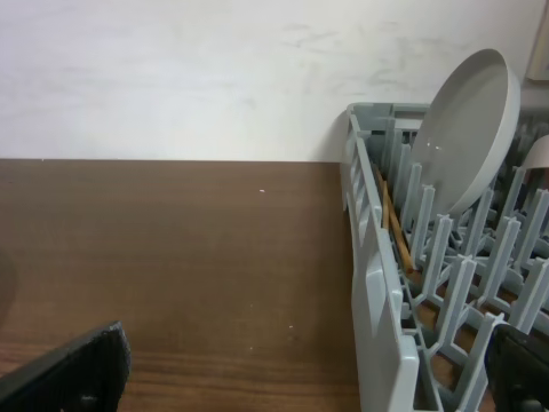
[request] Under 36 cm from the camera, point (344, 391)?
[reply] Yes
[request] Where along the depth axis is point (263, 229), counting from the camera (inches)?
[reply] About 17.8 in
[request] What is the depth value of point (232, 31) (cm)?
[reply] About 52.9 cm
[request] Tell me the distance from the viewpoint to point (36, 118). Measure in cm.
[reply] About 62.3 cm
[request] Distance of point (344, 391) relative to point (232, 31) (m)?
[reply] About 0.477 m
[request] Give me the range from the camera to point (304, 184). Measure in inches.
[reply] About 21.6 in
